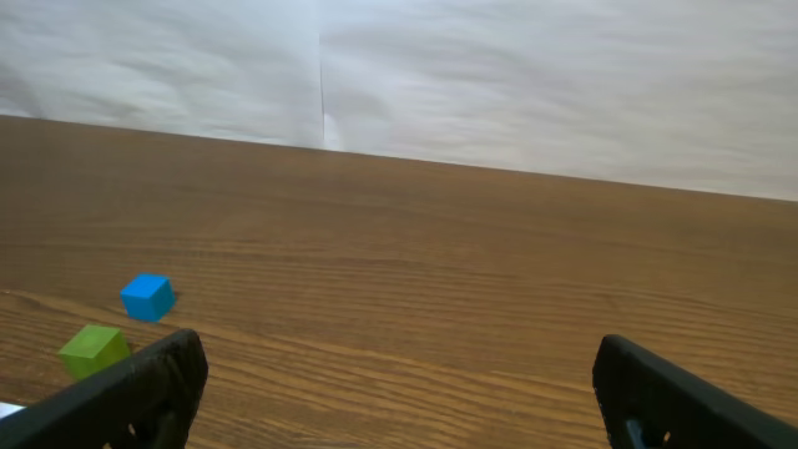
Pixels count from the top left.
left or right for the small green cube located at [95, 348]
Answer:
Left.
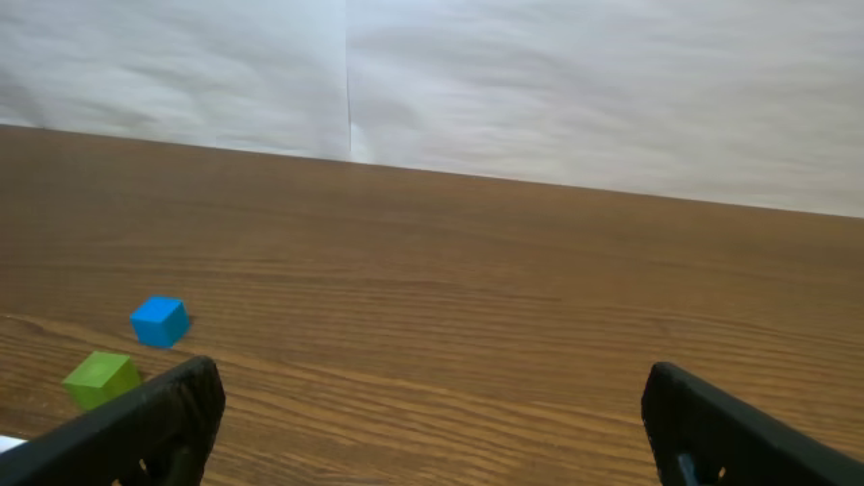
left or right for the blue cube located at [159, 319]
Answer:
Left.
